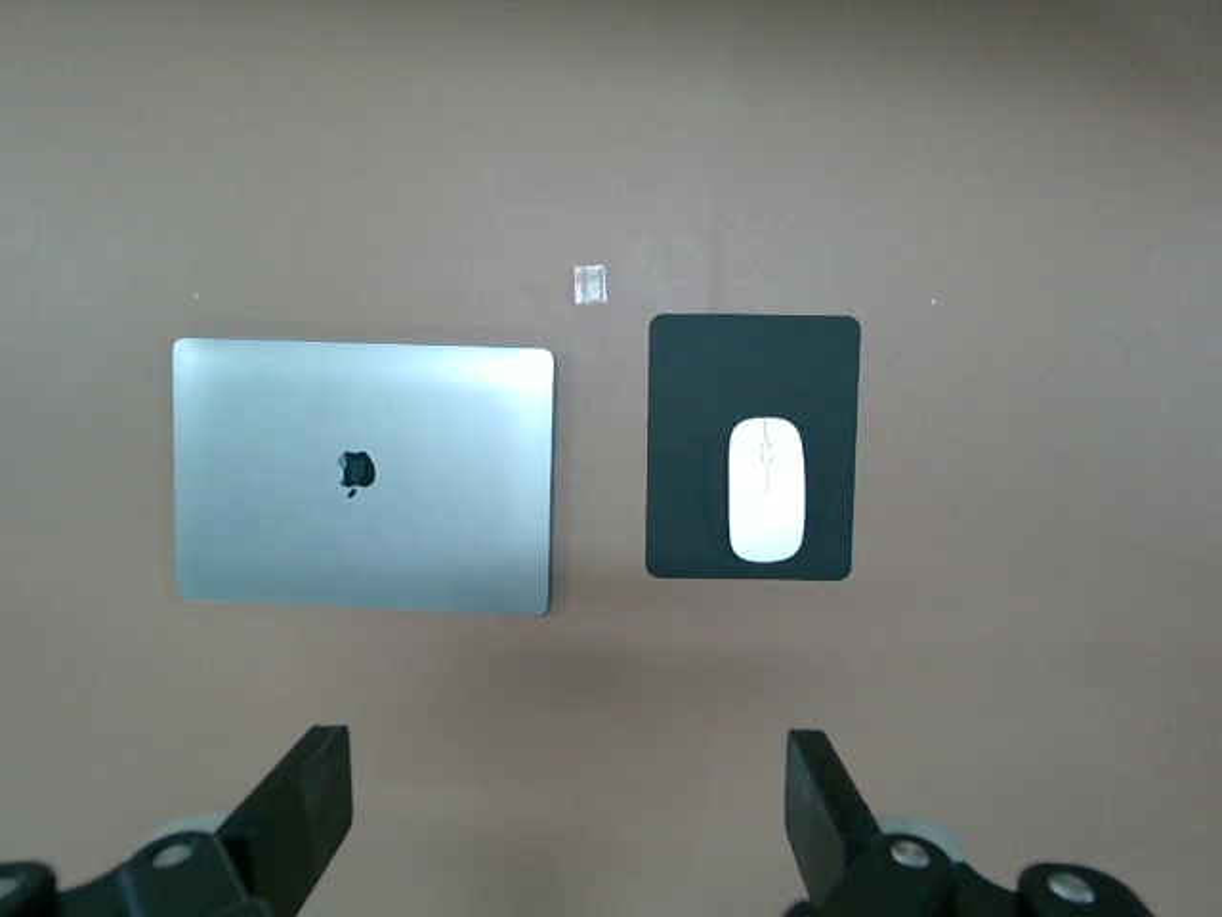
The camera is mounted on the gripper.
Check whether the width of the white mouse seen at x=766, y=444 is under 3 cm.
no

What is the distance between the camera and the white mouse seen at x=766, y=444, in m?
about 0.571 m

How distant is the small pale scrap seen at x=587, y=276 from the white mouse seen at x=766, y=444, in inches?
about 7.4 in

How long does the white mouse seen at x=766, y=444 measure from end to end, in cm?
about 11.3 cm

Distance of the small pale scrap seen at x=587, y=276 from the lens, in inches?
about 22.3 in

